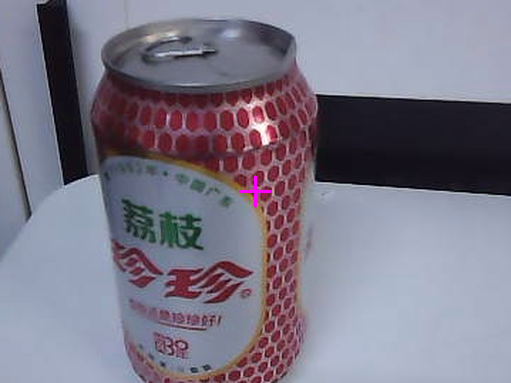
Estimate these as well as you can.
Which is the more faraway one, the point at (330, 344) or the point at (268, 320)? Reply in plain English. Of the point at (330, 344) and the point at (268, 320), the one sitting further away is the point at (330, 344).
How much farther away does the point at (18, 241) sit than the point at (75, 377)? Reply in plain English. The point at (18, 241) is farther from the camera than the point at (75, 377) by 0.070 m.
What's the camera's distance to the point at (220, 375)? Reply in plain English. The estimated depth of the point at (220, 375) from the camera is 0.216 m.
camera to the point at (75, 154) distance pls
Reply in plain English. The range from the camera to the point at (75, 154) is 0.362 m.
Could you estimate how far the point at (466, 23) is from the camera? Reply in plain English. The distance from the camera to the point at (466, 23) is 0.335 m.
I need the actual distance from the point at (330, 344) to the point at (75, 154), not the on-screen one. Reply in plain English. Going straight from the point at (330, 344) to the point at (75, 154) covers 0.186 m.
